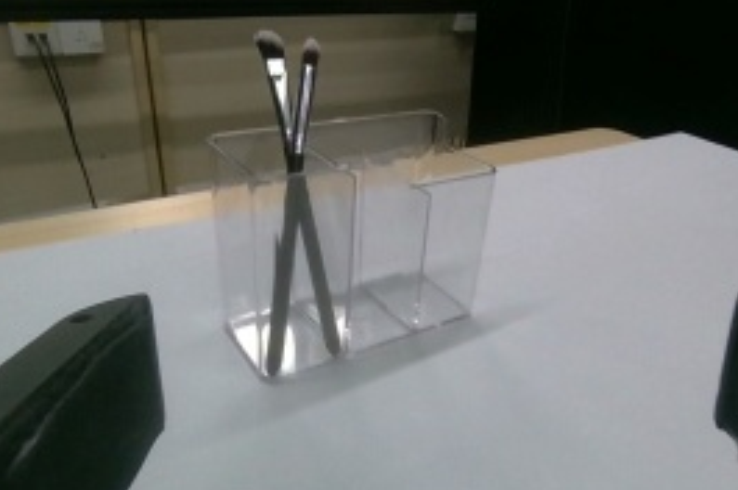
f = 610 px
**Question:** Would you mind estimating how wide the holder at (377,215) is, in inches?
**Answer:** Looks like 5.2 in.

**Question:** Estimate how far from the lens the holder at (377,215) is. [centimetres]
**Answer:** About 26.5 cm.

